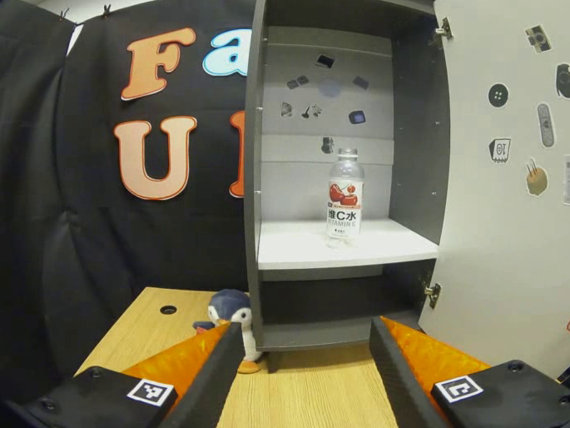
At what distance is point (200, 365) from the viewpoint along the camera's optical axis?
100 mm

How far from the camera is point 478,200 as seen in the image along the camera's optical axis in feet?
1.141

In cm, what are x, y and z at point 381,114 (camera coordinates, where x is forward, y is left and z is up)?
(67.3, -27.2, 32.2)

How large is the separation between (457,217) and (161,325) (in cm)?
83.3

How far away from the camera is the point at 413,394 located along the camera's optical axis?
69 millimetres

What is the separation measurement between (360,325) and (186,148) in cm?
78.7

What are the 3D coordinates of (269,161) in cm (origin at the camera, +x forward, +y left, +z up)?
(68.4, 4.2, 15.4)

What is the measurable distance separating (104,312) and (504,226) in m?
1.320

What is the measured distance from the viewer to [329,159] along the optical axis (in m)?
0.691

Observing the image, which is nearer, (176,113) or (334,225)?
(334,225)

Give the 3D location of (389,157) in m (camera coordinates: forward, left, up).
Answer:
(0.694, -0.295, 0.180)

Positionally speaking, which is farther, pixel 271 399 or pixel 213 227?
pixel 213 227

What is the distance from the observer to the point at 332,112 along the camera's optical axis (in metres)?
0.670

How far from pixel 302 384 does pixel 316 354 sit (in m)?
0.119

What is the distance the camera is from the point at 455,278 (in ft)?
1.301

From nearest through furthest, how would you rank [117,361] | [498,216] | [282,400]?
1. [498,216]
2. [282,400]
3. [117,361]

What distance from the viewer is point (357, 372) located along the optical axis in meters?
0.511

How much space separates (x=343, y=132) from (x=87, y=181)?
0.961 meters

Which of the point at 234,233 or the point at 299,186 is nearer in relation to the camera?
the point at 299,186

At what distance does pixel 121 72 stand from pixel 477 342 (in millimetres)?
1367

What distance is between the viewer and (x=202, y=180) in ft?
2.804

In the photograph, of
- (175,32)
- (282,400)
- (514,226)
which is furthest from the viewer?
(175,32)

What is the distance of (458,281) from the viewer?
1.268 feet
